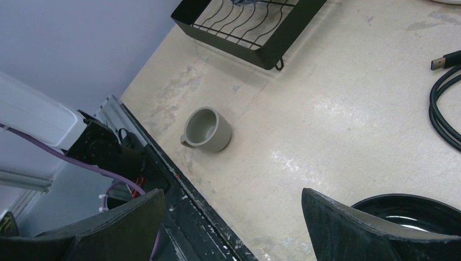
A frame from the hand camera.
**Question:** If this photo were cropped to just its left half, would most of the black plate at x=413, y=211 survive the crop?
**Answer:** no

**Question:** After mirroring the image left-to-right, on which side of the gripper, left or right, would the cup sit?
**Answer:** right

